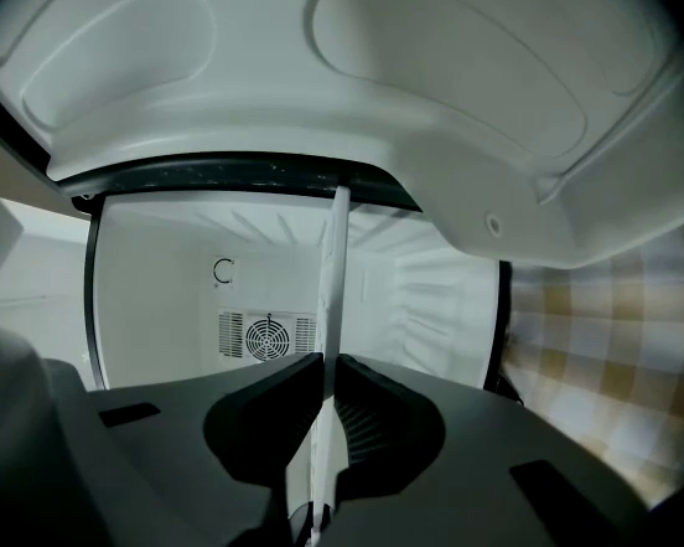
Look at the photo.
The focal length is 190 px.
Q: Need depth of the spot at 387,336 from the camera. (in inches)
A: Approximately 11.2 inches.
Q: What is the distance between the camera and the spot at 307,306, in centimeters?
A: Approximately 26.4 centimeters.
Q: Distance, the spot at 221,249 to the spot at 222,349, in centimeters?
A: Approximately 15.2 centimeters.
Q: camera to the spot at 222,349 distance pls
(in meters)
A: Approximately 0.246 meters.
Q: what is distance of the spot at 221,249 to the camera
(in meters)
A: Approximately 0.238 meters.
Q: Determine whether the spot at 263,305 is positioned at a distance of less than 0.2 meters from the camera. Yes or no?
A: No.
